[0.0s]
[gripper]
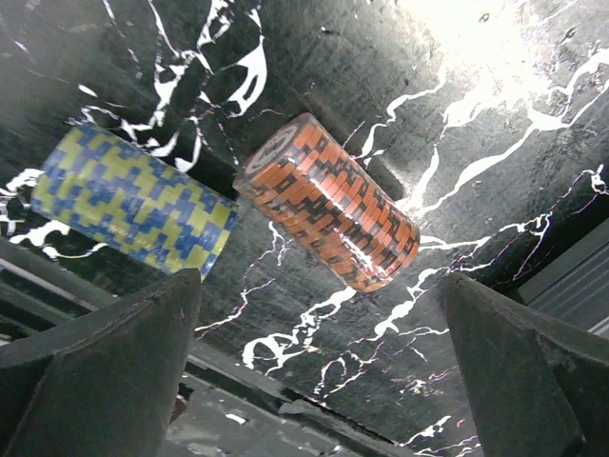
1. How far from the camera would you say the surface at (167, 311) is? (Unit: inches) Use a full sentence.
In camera coordinates, the surface at (167, 311) has a depth of 4.9 in.
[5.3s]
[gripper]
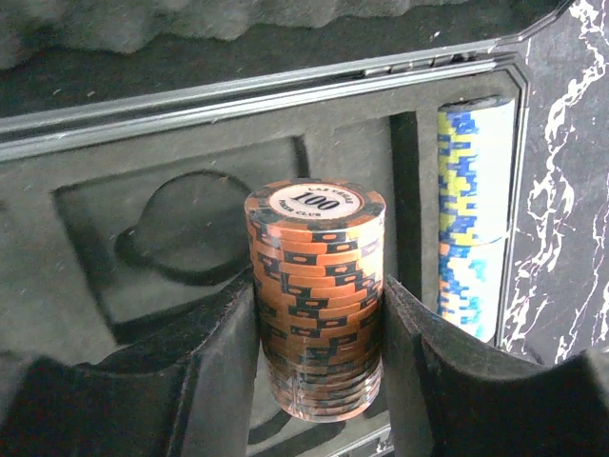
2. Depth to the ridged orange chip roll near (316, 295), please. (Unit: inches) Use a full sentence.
The distance from the camera to the ridged orange chip roll near (316, 295) comes out to 4.5 in.
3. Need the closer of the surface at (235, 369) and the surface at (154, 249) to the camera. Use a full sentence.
Of the surface at (235, 369) and the surface at (154, 249), the shallower in depth is the surface at (235, 369).
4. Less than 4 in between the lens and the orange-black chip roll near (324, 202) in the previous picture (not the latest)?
no
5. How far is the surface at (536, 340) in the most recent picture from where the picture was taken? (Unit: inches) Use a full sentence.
The surface at (536, 340) in the most recent picture is at a depth of 14.9 in.
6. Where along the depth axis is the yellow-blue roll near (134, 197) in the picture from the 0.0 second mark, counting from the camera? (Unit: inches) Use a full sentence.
From where the picture was taken, the yellow-blue roll near (134, 197) in the picture from the 0.0 second mark is about 5.9 in away.
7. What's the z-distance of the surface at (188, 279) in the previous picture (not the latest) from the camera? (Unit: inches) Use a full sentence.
The surface at (188, 279) in the previous picture (not the latest) has a depth from the camera of 5.7 in.
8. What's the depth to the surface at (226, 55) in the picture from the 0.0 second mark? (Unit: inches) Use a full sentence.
Measured from the camera, the surface at (226, 55) in the picture from the 0.0 second mark is 6.2 in away.
